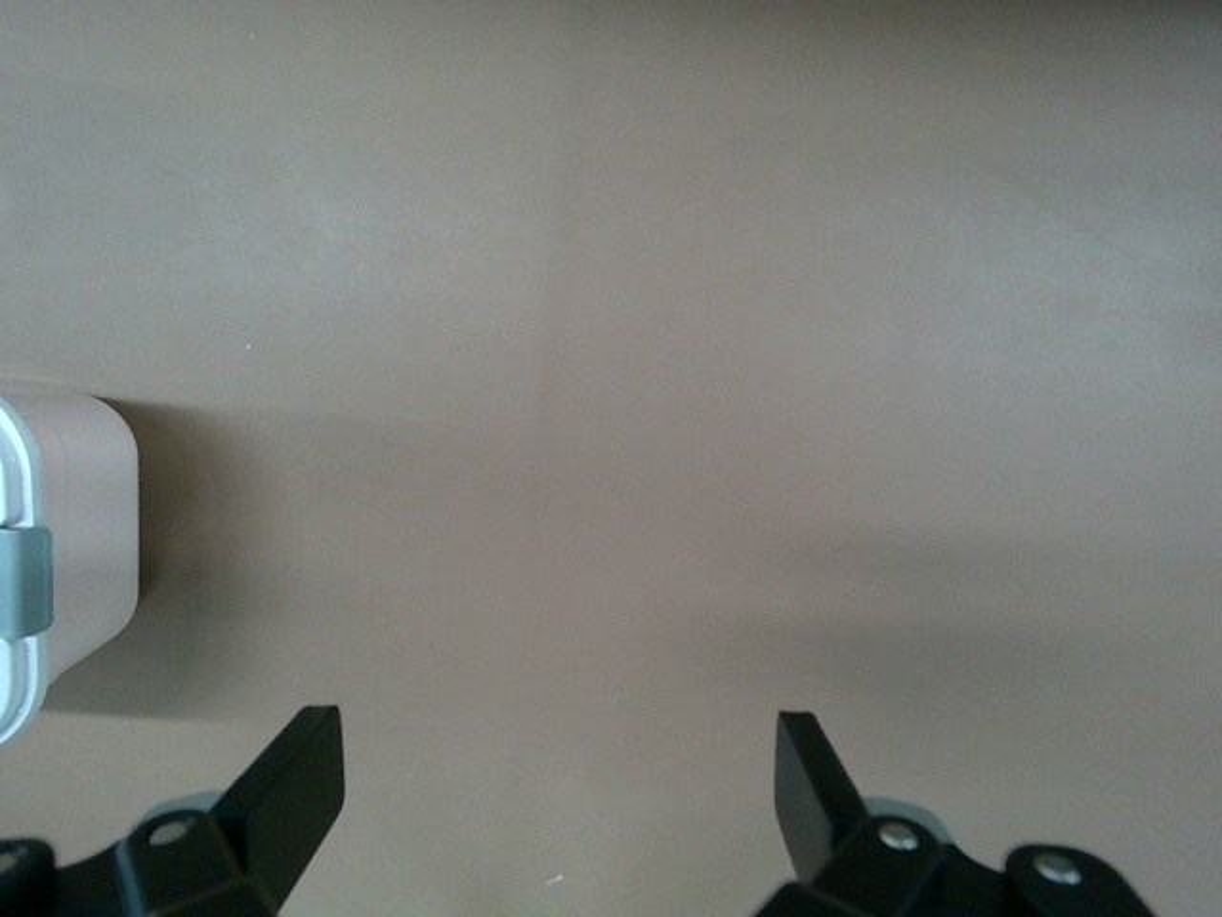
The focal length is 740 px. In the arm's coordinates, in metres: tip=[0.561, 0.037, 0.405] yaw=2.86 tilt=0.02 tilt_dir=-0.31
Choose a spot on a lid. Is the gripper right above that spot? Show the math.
Lid: pixel (23, 535)
Going straight down, the gripper lands at: (606, 477)
Gap right in the picture ≈ -0.326 m
Gap up in the picture ≈ -0.006 m
Picture right, in the arm's axes = (cos(yaw), sin(yaw)) = (cos(2.86), sin(2.86)) = (-0.961, 0.278)
Picture up, in the arm's axes = (-sin(yaw), cos(yaw)) = (-0.278, -0.961)
Move = gap right × picture right + gap up × picture up = -0.326 × (-0.961, 0.278) + (-0.006) × (-0.278, -0.961) = (0.315, -0.085) m
Target = tip + move = (0.561, 0.037) + (0.315, -0.085) = (0.876, -0.048) m
Length of the move = √(0.315² + (-0.085)²) = 0.326 m
Lined up (within 0.02 m)? 0.326 ≥ 0.02, so no
